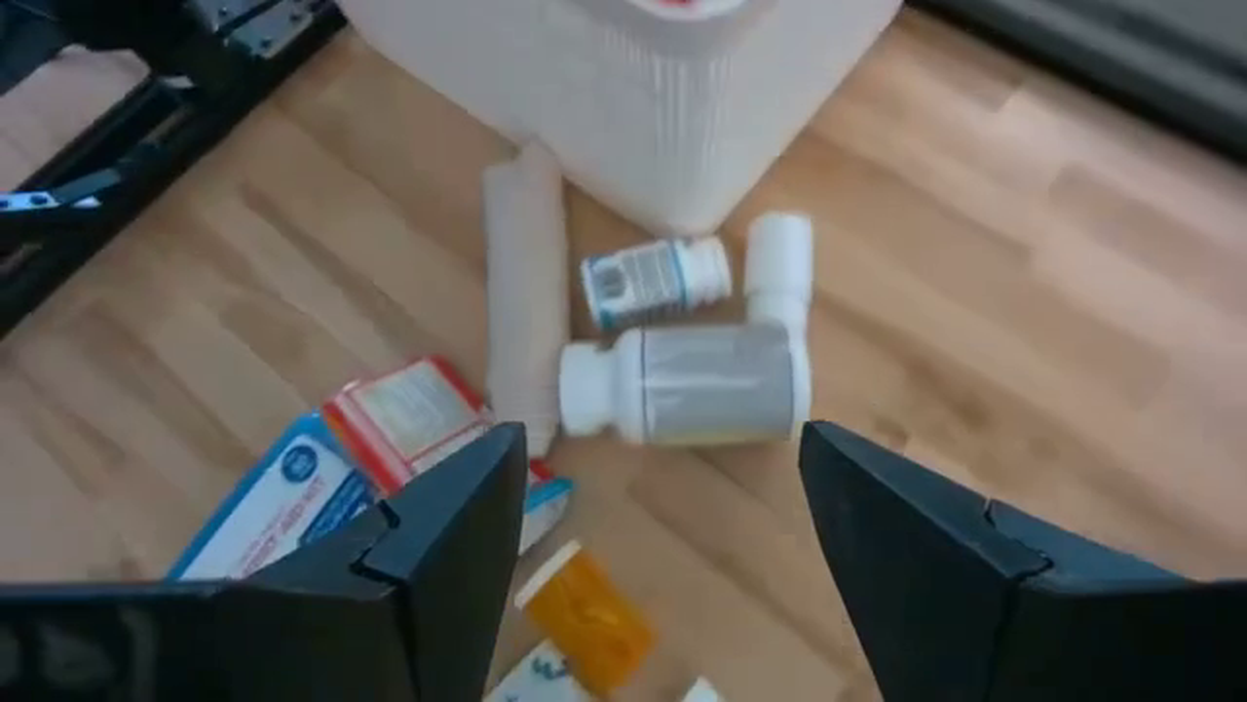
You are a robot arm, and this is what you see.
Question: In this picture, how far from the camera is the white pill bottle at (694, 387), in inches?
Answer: 12.7 inches

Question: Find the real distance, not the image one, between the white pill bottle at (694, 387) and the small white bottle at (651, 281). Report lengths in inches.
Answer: 2.8 inches

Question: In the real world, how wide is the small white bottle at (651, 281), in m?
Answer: 0.043 metres

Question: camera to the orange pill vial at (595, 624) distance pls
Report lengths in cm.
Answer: 32.6 centimetres

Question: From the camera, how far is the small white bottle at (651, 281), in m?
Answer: 0.359 metres

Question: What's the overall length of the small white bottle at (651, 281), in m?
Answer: 0.083 metres

